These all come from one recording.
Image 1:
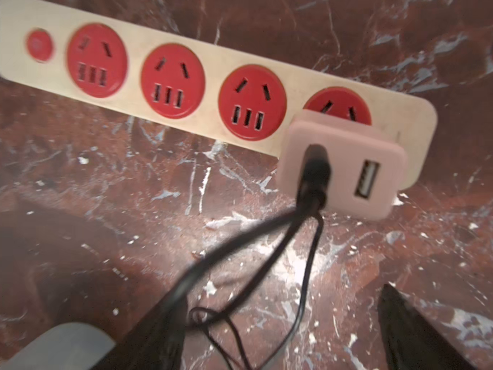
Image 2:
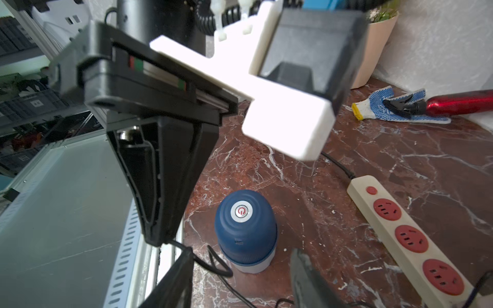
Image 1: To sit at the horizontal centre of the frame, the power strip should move left.
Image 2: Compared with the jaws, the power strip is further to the right in the image.
